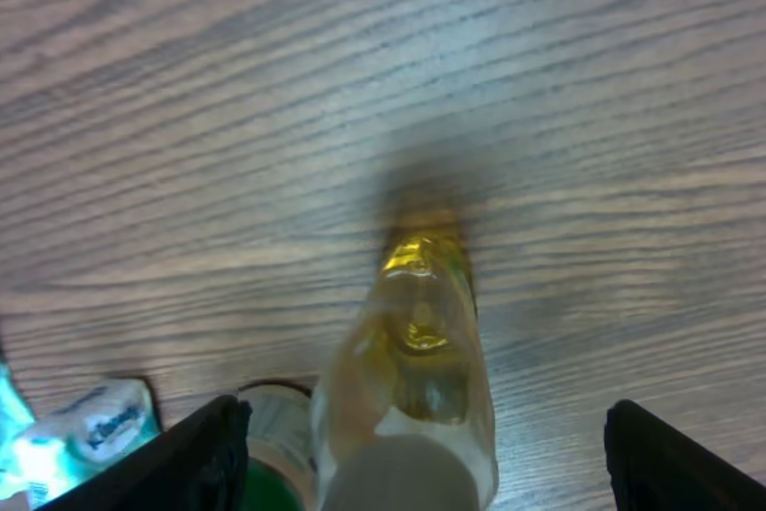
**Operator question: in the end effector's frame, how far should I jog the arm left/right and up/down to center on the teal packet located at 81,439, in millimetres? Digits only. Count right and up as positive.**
-154, -83

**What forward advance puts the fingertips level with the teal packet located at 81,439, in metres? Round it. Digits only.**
0.07

